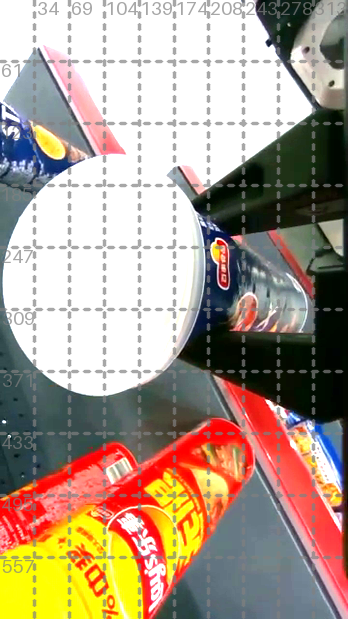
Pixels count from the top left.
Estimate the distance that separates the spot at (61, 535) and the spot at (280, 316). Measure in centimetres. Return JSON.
{"answer_cm": 13.5}
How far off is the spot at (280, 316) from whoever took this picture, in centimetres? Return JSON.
{"answer_cm": 13.0}
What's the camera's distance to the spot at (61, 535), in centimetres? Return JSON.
{"answer_cm": 14.1}
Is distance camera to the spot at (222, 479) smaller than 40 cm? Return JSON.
{"answer": true}
